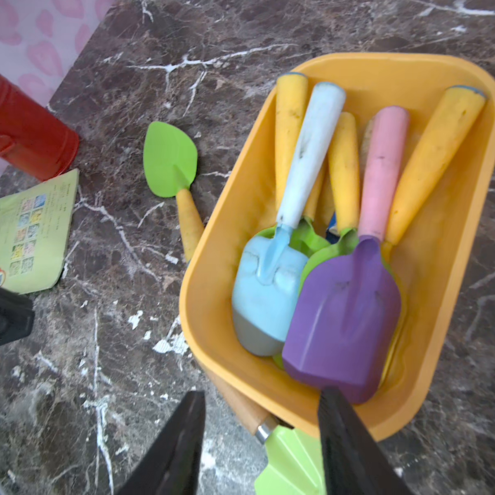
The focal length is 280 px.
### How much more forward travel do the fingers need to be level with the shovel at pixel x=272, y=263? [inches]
4.9 in

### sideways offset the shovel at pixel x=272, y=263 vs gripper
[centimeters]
right 1.1 cm

